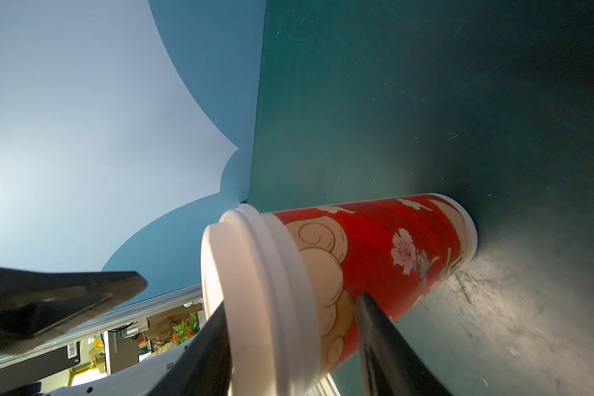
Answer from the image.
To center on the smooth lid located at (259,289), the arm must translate left.
